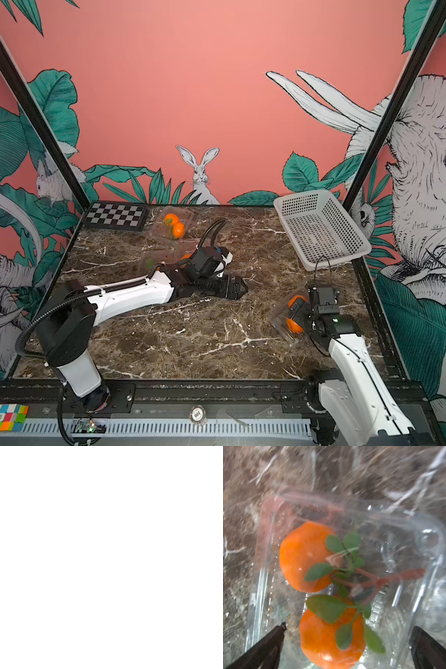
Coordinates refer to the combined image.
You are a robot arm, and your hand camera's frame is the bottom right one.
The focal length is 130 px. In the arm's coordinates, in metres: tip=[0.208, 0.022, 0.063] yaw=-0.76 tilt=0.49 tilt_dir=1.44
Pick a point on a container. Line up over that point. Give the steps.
Container: at (391, 554)
Going straight down, the gripper lands at: (361, 601)
Gap right in the picture ≈ 0.033 m
Gap up in the picture ≈ 0.054 m
Picture right, in the arm's axes = (cos(yaw), sin(yaw)) = (cos(-0.76), sin(-0.76)) = (0.725, -0.689)
Picture up, in the arm's axes = (-sin(yaw), cos(yaw)) = (0.689, 0.725)
Move = gap right × picture right + gap up × picture up = 0.033 × (0.725, -0.689) + 0.054 × (0.689, 0.725) = (0.061, 0.016) m
Target = tip + move = (0.208, 0.022) + (0.061, 0.016) = (0.269, 0.038) m
Distance to move = √(0.061² + 0.016²) = 0.063 m
Lined up before moving (within 0.02 m)? 0.063 ≥ 0.02, so no
